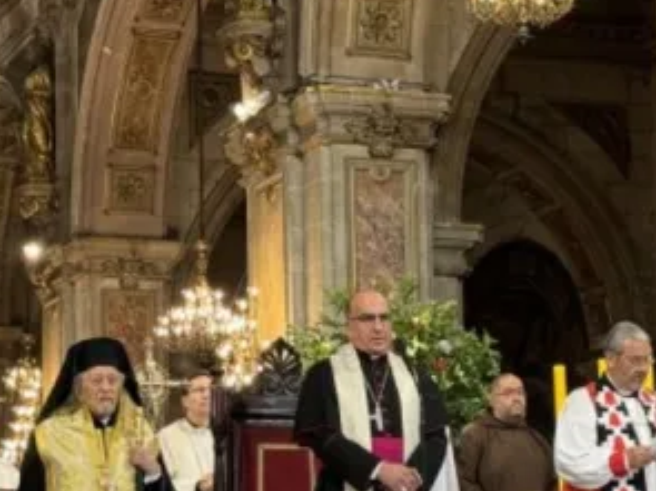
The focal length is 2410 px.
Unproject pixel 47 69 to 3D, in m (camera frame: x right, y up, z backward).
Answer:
(-2.66, 1.66, -23.00)

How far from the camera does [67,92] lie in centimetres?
2230

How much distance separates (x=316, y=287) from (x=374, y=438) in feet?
27.9

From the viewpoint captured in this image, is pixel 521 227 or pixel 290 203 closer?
pixel 290 203

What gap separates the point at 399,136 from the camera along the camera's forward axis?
1624cm

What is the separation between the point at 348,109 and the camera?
16078mm

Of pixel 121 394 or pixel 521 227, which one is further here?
pixel 521 227

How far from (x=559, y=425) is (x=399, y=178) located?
808 centimetres

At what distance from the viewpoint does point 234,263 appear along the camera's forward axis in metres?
26.2

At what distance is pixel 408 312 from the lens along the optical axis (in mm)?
12088

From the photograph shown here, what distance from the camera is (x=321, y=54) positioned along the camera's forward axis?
16.2 metres

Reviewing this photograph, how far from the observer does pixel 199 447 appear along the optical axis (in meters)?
12.1

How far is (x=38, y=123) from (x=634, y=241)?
5696 mm

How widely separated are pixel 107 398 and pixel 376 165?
8.44 m

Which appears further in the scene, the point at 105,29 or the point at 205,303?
the point at 105,29

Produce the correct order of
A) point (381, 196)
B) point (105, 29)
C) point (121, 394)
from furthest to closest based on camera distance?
1. point (105, 29)
2. point (381, 196)
3. point (121, 394)

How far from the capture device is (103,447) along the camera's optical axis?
7.92 meters

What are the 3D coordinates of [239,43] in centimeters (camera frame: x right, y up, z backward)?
(-60, 137, -1646)

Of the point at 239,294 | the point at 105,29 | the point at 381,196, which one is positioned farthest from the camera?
the point at 239,294

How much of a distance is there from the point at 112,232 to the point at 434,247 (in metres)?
5.83

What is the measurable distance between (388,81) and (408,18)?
452 millimetres

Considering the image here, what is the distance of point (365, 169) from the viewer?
53.0ft

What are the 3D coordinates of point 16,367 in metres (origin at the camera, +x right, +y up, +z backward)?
(-3.33, -1.31, -25.85)
